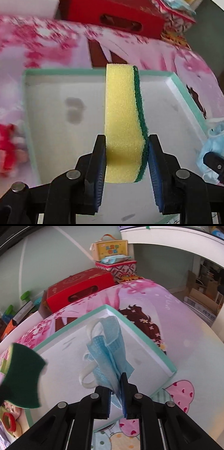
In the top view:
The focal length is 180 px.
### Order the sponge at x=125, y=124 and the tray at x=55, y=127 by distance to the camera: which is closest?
The sponge.

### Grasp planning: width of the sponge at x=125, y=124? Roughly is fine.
~29 millimetres.

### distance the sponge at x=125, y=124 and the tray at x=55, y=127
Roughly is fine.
~129 millimetres.

